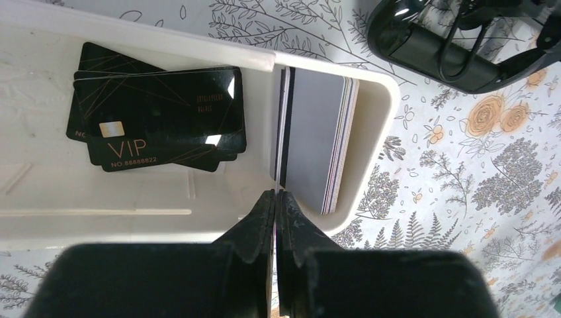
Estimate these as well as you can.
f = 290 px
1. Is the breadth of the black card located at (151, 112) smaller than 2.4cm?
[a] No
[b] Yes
[a] No
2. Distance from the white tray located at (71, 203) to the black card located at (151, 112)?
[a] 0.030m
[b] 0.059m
[b] 0.059m
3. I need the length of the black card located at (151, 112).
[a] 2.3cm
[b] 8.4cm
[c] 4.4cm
[b] 8.4cm
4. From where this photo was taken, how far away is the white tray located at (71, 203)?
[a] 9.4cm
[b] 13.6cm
[b] 13.6cm
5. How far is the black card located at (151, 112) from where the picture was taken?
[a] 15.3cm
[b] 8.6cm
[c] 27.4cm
[a] 15.3cm
